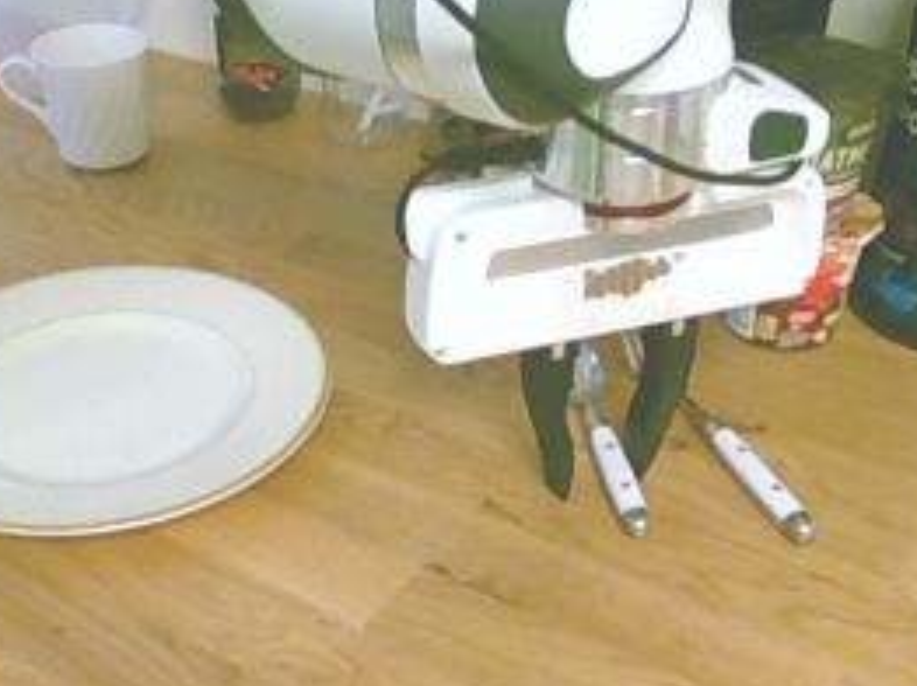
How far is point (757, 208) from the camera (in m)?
0.622
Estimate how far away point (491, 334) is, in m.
0.615
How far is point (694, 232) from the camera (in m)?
0.620
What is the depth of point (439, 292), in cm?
59.5
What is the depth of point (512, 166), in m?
0.586
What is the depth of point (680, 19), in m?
0.497
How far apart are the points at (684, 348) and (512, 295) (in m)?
0.104
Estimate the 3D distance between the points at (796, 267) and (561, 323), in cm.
11.8
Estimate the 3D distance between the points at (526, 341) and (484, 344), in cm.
2.1
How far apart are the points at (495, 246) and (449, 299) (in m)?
0.030
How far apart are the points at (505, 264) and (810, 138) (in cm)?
14.0
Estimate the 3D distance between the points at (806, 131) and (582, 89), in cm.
15.9
